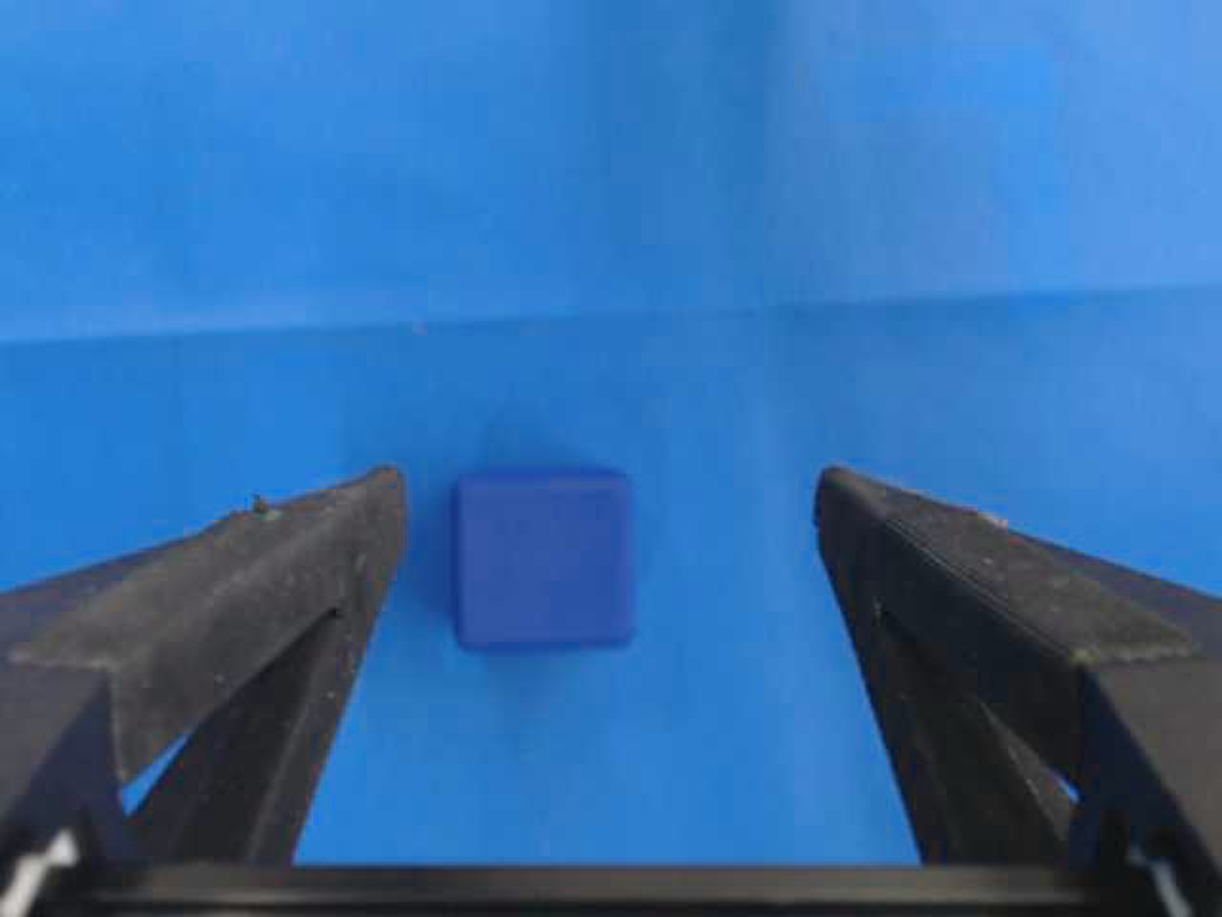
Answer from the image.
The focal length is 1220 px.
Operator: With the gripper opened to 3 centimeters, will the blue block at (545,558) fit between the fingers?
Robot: nope
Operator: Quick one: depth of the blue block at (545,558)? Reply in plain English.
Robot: The estimated depth of the blue block at (545,558) from the camera is 0.269 meters.
